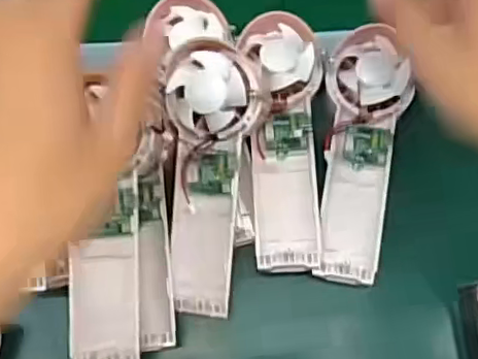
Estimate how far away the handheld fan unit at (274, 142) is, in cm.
41.4
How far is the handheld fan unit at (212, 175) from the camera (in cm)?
38.9
